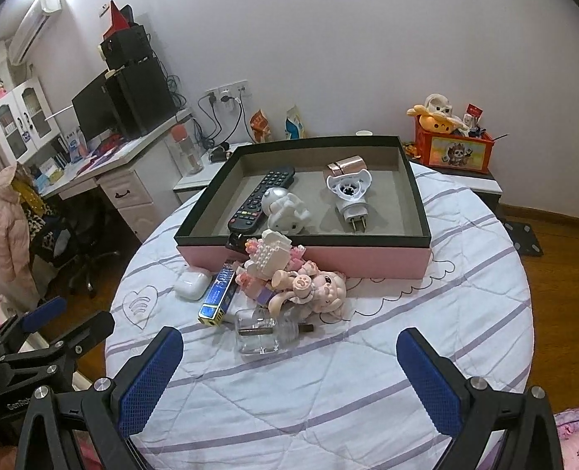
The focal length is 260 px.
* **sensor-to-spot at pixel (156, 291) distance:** 30.2 cm
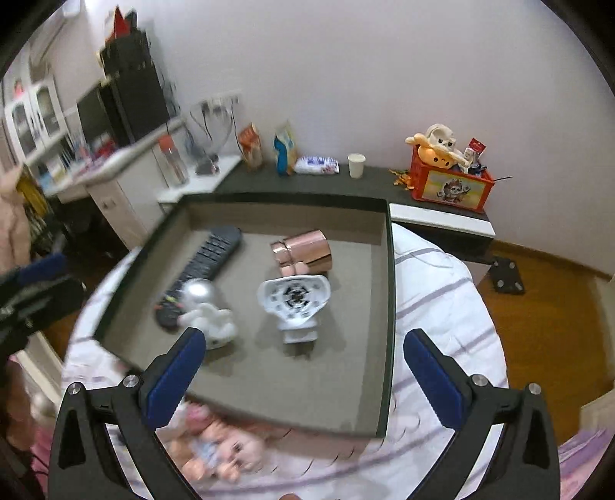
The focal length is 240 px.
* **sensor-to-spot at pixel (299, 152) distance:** 105.4 cm
